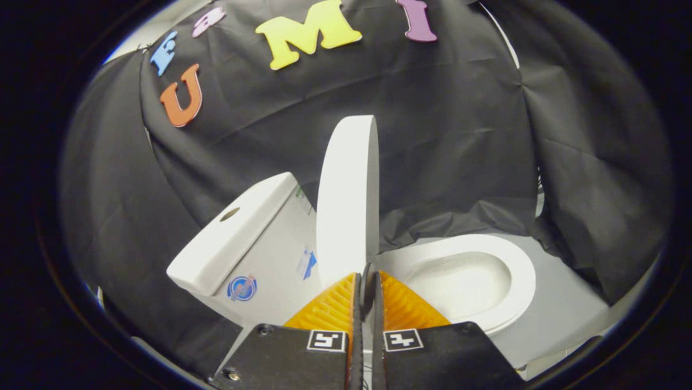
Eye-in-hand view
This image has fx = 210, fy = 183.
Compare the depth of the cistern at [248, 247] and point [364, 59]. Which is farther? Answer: Point [364, 59].
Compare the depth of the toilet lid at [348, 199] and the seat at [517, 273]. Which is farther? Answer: The seat.
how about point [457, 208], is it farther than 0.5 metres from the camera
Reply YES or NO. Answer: YES
